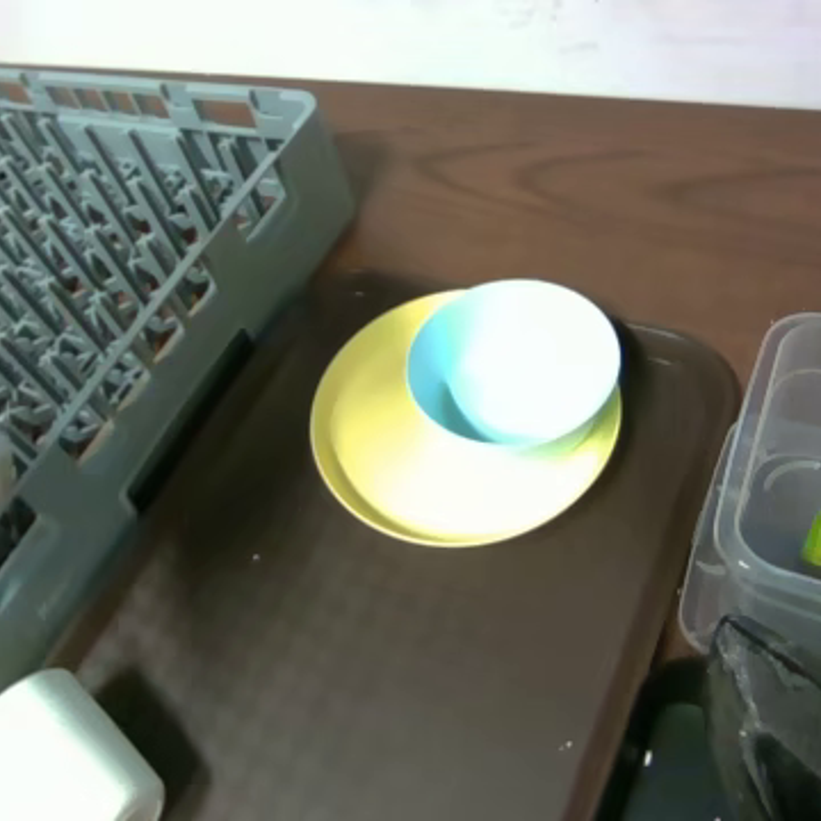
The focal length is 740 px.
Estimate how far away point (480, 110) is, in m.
0.64
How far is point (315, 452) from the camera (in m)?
0.45
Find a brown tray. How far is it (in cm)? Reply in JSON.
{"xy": [345, 673], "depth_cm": 39.2}
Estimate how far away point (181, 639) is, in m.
0.43
